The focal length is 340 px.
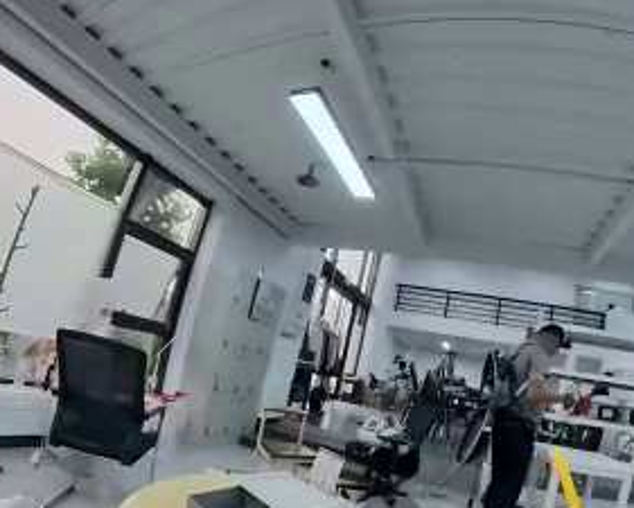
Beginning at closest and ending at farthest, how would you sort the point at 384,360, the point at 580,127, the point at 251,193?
the point at 580,127 < the point at 251,193 < the point at 384,360

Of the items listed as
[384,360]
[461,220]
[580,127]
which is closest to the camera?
[580,127]

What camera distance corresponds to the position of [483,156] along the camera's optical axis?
2.57m

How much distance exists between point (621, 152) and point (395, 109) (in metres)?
1.66

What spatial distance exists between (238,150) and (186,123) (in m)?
0.56

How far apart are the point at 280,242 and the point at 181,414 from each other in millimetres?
2627

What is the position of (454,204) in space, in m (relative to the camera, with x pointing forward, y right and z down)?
(3.356, 1.379, -0.548)

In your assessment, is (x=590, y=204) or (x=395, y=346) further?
(x=395, y=346)

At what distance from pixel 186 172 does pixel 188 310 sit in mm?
1427

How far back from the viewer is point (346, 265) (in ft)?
16.76

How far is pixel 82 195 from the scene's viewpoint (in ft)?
9.31

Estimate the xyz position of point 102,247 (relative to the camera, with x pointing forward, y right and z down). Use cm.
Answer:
(302.1, -196.3, -12.9)

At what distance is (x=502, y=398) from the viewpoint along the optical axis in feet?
6.38

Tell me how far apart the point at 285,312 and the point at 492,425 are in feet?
10.03

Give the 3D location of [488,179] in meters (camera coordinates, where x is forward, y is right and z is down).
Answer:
(2.811, 1.471, -0.710)

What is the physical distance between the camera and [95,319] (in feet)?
7.65

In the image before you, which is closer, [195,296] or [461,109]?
[461,109]

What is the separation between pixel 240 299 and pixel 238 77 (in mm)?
2010

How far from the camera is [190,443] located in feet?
9.82

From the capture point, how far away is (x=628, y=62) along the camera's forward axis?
1.34m

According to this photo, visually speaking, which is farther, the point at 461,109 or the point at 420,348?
the point at 420,348

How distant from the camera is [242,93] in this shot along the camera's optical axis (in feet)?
8.95

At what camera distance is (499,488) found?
69.88 inches
